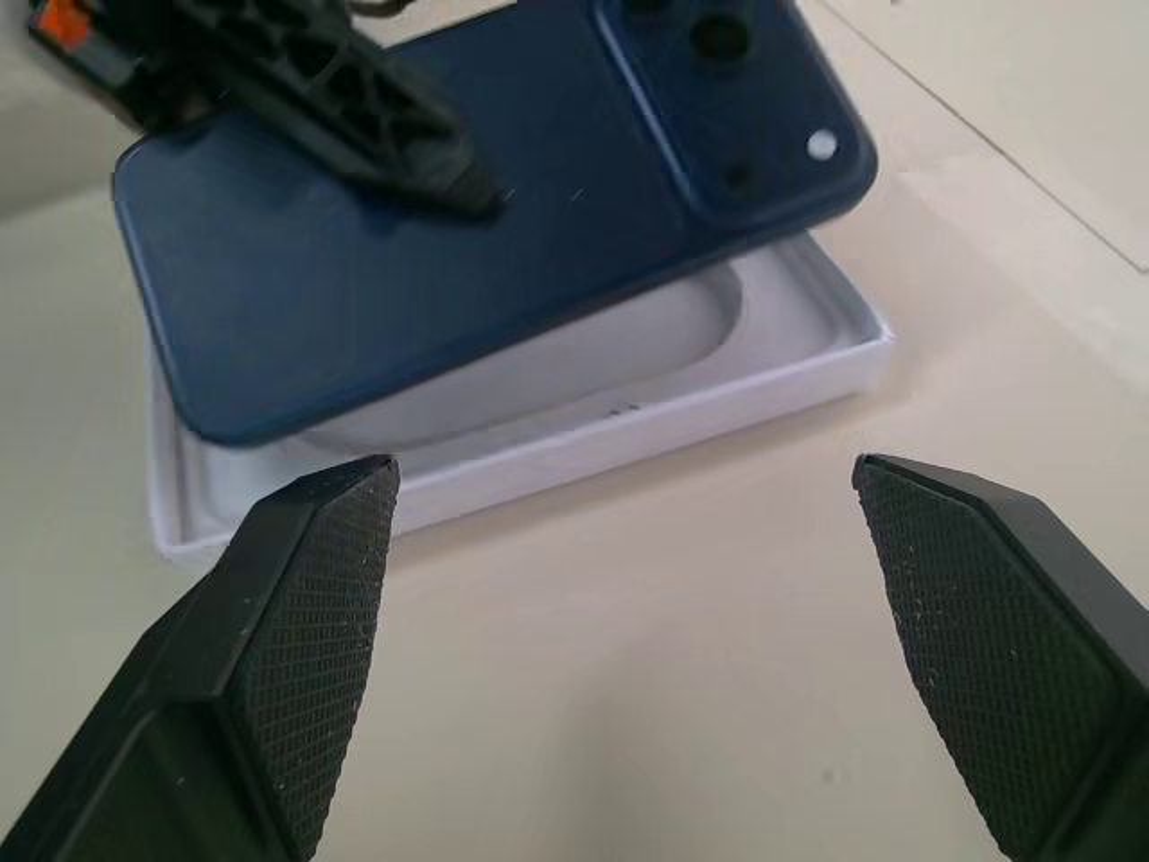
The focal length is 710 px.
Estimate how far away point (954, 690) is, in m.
0.076
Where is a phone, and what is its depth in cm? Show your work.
Pixel: (659, 135)
Opposite edges: (147, 312), (824, 61)
Span in pixels = √((824 − 147)² + (312 − 61)²) = 722 px
Real span ≈ 15.7 cm
Distance = focal length × real span ÷ span in pixels = 710 × 15.7 ÷ 722 = 15.4 cm
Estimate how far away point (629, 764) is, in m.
0.139
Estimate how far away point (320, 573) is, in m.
0.072
